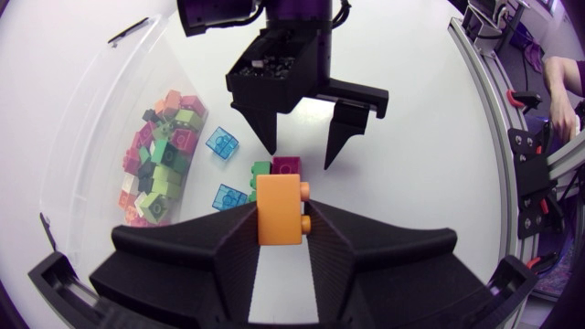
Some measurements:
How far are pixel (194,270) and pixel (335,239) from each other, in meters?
Approximately 0.04 m.
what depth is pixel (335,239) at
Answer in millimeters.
It's roughly 63 mm from the lens.
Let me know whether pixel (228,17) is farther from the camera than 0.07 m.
yes
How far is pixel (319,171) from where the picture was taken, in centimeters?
Depth: 25 cm.
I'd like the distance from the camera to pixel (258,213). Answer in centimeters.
Roughly 9 cm from the viewpoint.
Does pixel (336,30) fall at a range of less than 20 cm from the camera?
no
